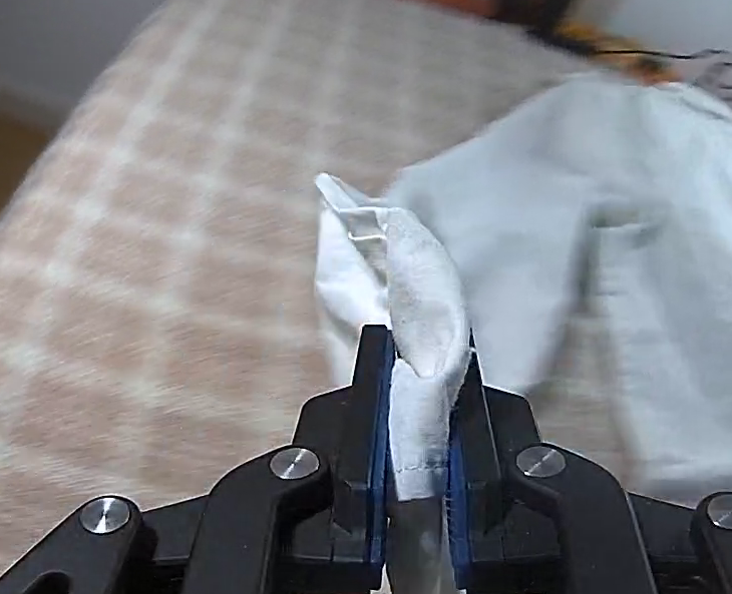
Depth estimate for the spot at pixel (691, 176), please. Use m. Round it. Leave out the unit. 0.45
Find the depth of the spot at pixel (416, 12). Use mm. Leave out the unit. 488
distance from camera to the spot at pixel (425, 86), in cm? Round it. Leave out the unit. 41
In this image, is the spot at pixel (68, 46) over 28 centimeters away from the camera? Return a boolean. true
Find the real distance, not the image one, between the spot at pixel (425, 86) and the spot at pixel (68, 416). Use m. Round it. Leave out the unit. 0.32
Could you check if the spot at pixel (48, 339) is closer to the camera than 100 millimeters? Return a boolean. false
